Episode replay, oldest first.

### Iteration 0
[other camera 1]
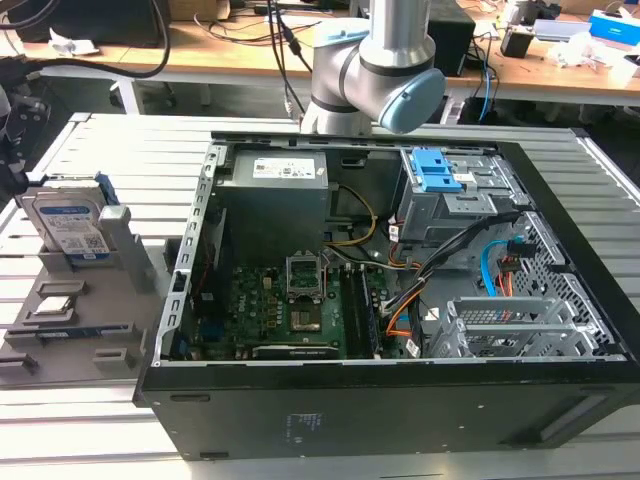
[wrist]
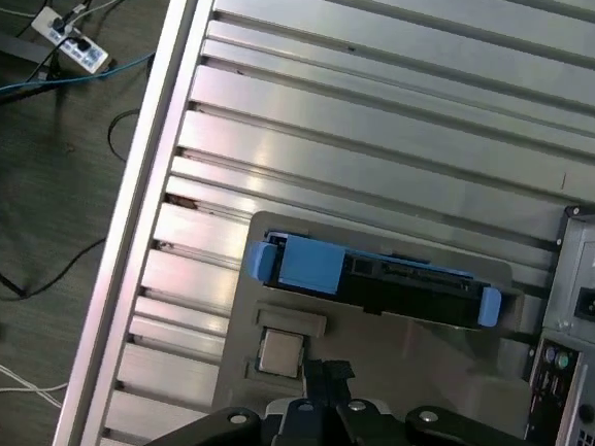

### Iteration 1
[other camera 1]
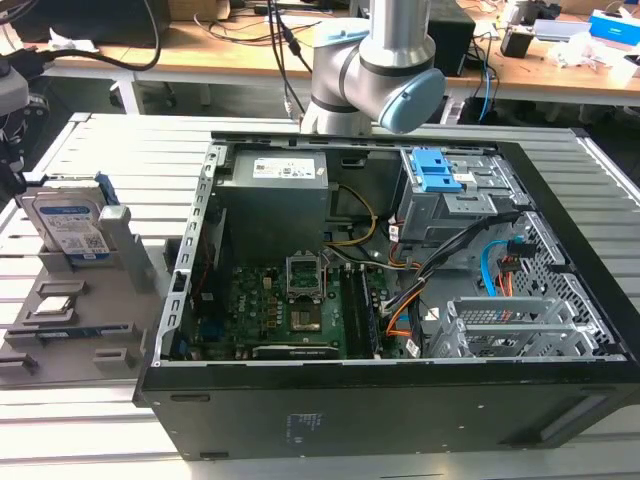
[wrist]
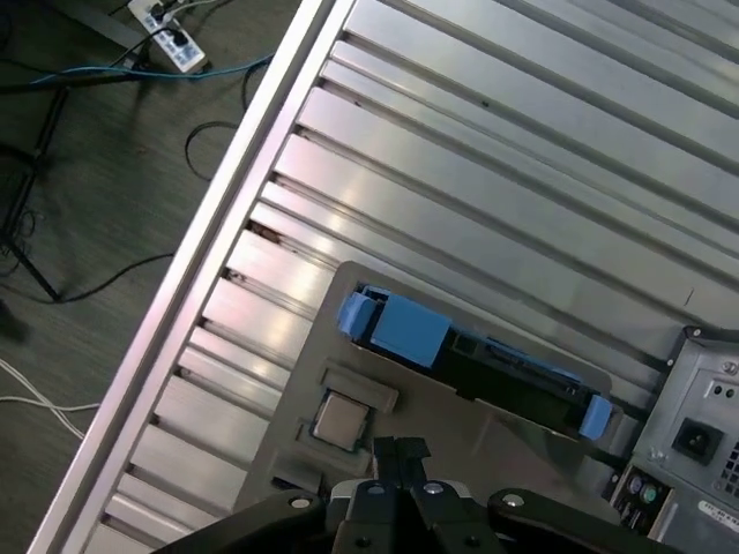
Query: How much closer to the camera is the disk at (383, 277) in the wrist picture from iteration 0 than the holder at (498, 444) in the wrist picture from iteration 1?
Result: 14.5 cm
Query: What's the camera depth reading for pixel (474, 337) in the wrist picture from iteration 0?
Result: approximately 33.1 cm
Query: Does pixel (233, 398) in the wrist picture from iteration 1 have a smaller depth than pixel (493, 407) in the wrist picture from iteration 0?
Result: no
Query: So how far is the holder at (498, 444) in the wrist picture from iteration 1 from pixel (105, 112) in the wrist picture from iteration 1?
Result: approximately 128.9 cm
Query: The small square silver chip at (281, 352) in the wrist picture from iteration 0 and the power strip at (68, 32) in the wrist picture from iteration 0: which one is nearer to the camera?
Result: the small square silver chip
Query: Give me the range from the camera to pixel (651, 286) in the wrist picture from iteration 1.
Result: approximately 34.2 cm
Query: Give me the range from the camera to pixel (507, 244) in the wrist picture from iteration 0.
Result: approximately 34.1 cm
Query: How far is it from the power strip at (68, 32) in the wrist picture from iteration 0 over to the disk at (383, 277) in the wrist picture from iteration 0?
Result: approximately 133.1 cm
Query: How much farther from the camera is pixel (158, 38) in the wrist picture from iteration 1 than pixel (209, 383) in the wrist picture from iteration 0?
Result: 83.0 cm
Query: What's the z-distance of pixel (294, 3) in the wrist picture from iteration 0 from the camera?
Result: approximately 34.7 cm
